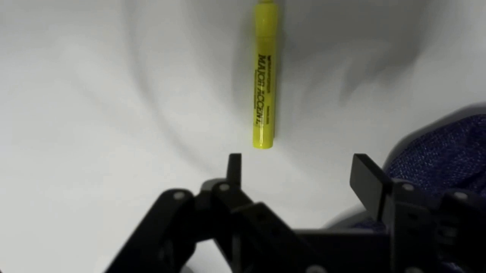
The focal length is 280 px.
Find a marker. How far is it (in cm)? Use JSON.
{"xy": [264, 83], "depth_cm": 22.1}
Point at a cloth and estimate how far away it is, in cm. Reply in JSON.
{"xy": [444, 155], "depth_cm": 24.9}
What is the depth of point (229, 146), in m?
0.254
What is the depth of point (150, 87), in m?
0.233
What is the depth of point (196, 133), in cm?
24.9
